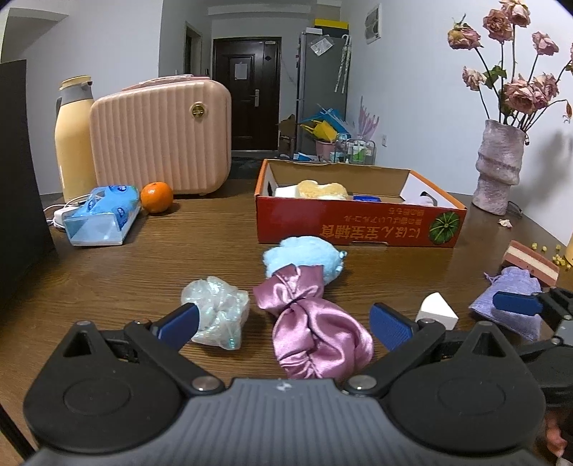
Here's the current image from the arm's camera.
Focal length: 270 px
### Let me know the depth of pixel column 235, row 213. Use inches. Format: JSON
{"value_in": 18.2}

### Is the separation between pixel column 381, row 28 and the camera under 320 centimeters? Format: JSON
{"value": true}

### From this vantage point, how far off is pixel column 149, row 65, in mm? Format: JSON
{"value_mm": 1998}

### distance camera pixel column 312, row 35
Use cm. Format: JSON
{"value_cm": 231.9}

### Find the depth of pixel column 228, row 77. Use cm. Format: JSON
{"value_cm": 398.3}

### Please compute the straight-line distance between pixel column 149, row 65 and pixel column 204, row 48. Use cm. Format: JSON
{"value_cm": 188.4}

